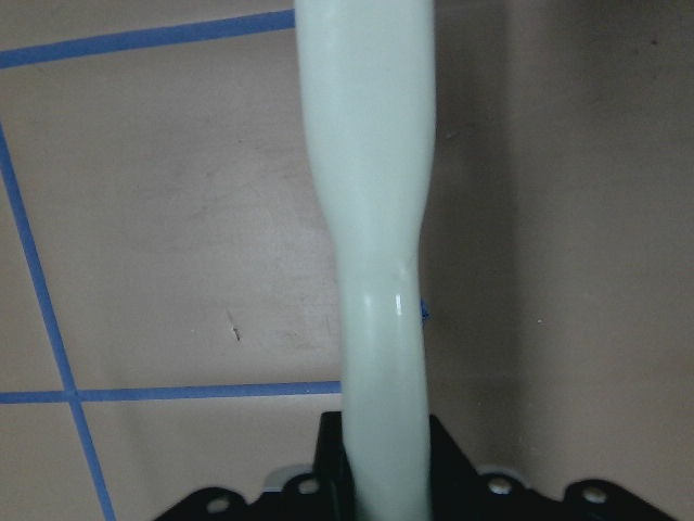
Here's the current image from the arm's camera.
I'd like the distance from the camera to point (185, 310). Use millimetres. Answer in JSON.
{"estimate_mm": 353}
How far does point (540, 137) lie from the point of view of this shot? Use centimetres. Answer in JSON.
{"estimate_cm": 29.3}
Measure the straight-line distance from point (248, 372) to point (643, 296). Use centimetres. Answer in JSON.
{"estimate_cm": 26.7}
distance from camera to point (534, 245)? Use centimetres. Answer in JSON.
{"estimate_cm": 31.2}
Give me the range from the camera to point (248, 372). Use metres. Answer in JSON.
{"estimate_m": 0.363}
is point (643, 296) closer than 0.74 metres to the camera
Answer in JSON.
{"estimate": true}
